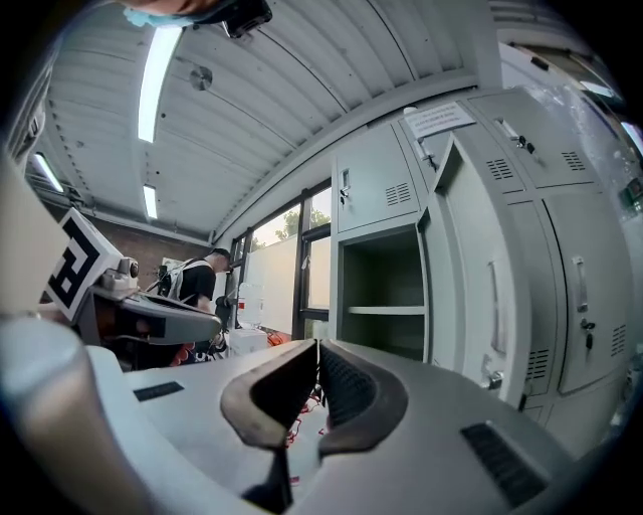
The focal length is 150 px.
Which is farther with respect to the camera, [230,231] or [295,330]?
[230,231]

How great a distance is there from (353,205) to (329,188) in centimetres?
144.2

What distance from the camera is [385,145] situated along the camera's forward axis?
1.448 feet

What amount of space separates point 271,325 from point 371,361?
6.987 ft

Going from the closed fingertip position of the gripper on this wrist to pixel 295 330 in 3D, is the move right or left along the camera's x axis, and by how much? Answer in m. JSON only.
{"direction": "left", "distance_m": 0.258}

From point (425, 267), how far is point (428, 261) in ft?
0.052

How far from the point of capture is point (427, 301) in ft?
0.941

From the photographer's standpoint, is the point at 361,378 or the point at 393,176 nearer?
the point at 361,378

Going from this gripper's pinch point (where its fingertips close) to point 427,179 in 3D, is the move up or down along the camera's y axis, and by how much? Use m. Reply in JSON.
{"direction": "up", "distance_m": 0.277}

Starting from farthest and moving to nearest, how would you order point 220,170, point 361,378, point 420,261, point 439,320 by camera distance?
1. point 220,170
2. point 420,261
3. point 439,320
4. point 361,378

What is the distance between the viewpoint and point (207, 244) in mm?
3634

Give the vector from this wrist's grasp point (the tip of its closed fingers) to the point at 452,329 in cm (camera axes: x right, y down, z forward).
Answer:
(19.2, 4.3, 5.8)

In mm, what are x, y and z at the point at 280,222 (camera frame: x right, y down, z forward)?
(-630, -597, 2246)

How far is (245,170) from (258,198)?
0.487 metres

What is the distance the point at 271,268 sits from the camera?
2.141 metres

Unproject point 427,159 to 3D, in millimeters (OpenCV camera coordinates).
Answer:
(307, -298, 339)

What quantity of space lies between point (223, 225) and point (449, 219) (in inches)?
155.67

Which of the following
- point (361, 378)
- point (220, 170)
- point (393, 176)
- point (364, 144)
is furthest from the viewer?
point (220, 170)

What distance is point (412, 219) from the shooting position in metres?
0.349

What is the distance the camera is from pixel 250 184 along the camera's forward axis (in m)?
2.152

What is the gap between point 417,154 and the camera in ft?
1.186

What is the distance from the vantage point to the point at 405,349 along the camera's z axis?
593 mm

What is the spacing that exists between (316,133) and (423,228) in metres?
1.761

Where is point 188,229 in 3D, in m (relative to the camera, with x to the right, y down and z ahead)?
(-3.676, -0.878, 3.342)

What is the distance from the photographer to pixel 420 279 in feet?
2.094

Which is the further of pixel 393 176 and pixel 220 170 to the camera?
pixel 220 170

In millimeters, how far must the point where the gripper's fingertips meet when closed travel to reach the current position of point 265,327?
2234
